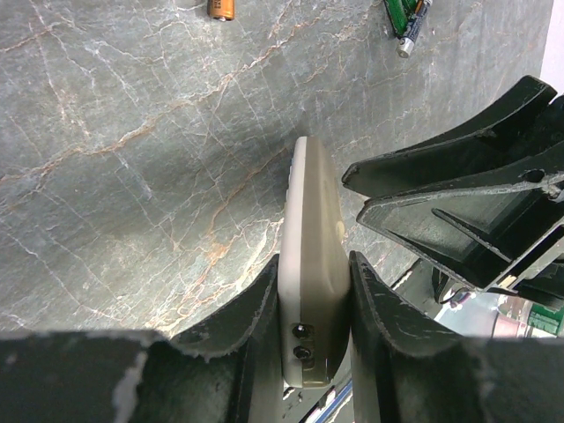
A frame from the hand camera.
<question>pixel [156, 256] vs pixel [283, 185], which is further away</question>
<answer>pixel [283, 185]</answer>
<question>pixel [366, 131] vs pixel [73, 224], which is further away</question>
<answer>pixel [366, 131]</answer>
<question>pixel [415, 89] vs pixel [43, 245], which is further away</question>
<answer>pixel [415, 89]</answer>
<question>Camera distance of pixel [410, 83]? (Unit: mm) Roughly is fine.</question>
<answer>288 mm</answer>
